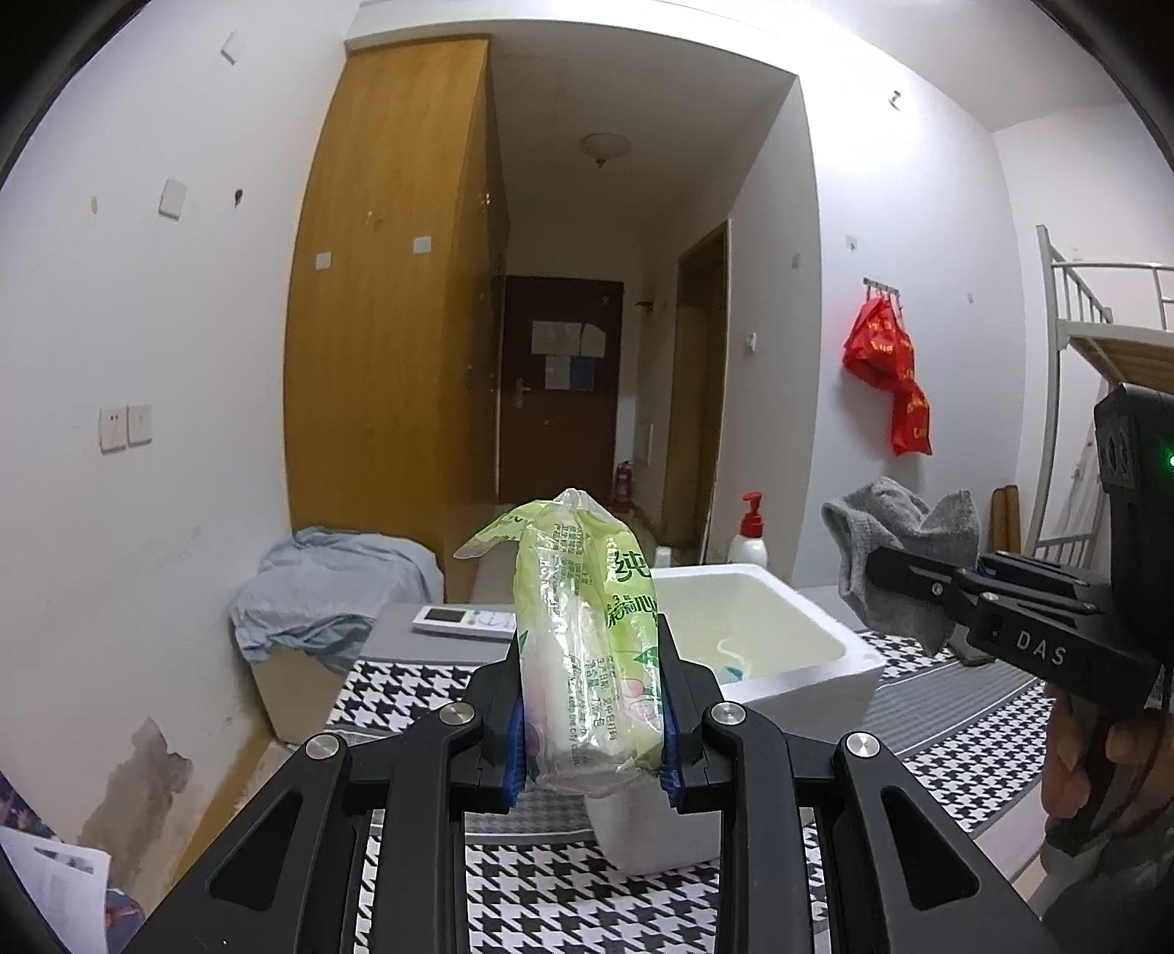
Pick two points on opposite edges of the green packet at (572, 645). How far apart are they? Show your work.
True size ≈ 3.1 cm
Opposite edges: (519, 658), (656, 625)
Size in pixels = √((656 − 519)² + (658 − 625)²) = 141 px
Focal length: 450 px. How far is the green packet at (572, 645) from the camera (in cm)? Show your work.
Distance = focal length × true size / size in pixels = 450 × 3.1 / 141 = 9.9 cm
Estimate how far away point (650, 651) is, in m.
0.092
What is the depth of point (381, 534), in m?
1.445
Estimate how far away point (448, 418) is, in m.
1.546
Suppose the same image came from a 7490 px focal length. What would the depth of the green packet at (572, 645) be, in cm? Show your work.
Distance = focal length × true size / size in pixels = 7490 × 3.1 / 141 = 164.7 cm
